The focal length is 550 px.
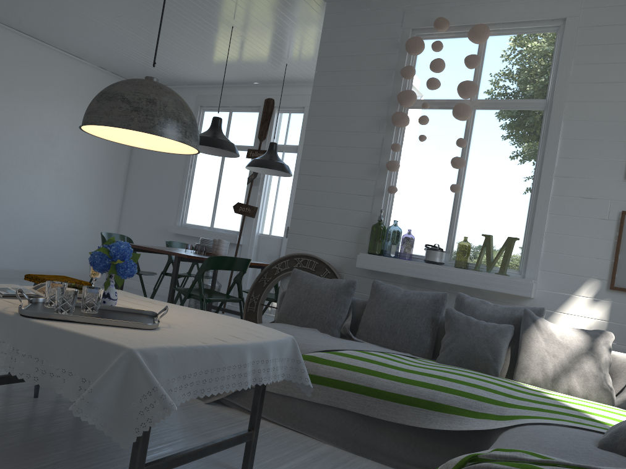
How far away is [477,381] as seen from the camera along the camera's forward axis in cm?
334

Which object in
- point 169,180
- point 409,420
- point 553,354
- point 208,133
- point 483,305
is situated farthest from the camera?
point 169,180

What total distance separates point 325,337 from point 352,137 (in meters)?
2.03

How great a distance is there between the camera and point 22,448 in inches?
104

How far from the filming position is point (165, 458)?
2.24m

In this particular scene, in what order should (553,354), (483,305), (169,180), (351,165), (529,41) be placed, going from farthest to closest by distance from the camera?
(169,180) → (351,165) → (529,41) → (483,305) → (553,354)

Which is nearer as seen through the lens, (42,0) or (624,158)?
(624,158)

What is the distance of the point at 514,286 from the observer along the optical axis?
13.7 feet

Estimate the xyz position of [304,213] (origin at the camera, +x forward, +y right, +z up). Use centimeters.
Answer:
(539, -8, 21)

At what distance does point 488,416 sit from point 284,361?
3.80ft

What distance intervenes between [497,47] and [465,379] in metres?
2.88

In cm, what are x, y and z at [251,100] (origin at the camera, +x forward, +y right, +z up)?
(887, -100, 215)

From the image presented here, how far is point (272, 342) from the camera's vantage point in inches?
106

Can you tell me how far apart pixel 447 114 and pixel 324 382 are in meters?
2.67

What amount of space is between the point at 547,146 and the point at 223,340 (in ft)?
10.3

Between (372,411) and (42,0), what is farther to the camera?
(42,0)

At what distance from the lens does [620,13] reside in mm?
4186

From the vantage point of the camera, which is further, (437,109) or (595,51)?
(437,109)

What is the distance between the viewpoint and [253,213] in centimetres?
839

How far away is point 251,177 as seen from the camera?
28.0ft

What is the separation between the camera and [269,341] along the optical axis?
268 cm

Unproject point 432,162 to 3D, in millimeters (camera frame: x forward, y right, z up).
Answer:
(4862, 1055, 636)

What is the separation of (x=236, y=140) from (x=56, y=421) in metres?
6.51
